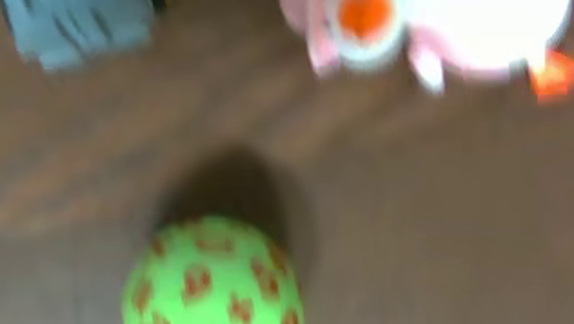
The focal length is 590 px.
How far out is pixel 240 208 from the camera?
25.1 cm

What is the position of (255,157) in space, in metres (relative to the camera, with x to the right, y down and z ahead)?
(-0.014, -0.002, 0.253)

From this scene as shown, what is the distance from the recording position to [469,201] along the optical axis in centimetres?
26.1

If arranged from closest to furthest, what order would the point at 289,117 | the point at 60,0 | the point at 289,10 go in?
the point at 60,0 < the point at 289,10 < the point at 289,117

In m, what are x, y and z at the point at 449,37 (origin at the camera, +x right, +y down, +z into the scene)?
(0.057, -0.044, 0.227)

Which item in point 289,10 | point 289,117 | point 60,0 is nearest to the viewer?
point 60,0

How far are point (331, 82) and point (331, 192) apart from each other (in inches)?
1.82

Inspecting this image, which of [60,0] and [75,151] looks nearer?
[60,0]

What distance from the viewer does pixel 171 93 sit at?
25.1 cm

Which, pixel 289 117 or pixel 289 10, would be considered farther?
pixel 289 117

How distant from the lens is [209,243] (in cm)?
19.7

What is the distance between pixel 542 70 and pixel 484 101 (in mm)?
24

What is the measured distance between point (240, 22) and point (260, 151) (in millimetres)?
56

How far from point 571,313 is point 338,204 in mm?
104

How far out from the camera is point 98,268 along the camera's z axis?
0.799ft

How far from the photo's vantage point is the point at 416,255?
0.257 meters

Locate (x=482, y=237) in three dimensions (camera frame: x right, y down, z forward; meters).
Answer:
(0.079, 0.032, 0.260)

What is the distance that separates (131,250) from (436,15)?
0.150 m

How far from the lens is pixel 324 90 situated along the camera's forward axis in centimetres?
25.8

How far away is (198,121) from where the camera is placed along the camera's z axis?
0.252 metres

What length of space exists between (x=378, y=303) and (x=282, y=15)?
128 millimetres

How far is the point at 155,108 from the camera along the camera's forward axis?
250 mm

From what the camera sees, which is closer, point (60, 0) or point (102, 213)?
point (60, 0)
